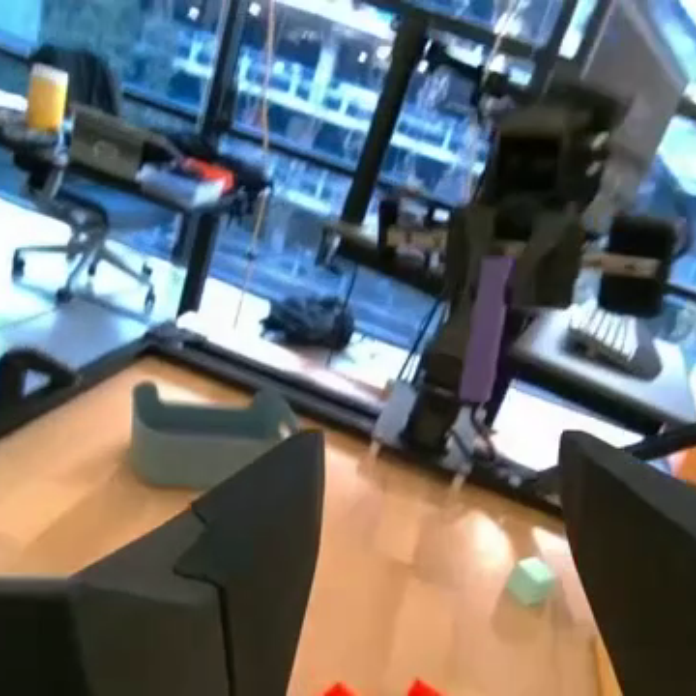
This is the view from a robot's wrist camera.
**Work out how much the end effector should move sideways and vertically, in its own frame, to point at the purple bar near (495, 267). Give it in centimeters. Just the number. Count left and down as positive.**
-5.9, 2.7

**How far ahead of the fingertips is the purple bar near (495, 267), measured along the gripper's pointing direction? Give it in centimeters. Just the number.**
28.8

